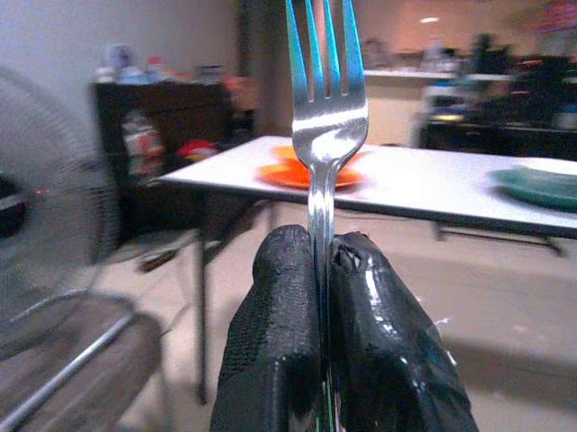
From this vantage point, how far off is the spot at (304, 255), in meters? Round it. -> The camera is 0.08 meters from the spot at (304, 255).
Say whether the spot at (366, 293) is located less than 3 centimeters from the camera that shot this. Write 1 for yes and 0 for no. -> 0
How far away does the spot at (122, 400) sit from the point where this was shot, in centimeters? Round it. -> About 70 centimeters.
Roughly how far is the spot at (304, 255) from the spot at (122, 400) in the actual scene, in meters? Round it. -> About 0.78 meters apart.
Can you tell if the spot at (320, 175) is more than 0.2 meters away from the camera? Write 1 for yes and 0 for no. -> 0
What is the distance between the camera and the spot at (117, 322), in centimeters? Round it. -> Its depth is about 76 centimeters.
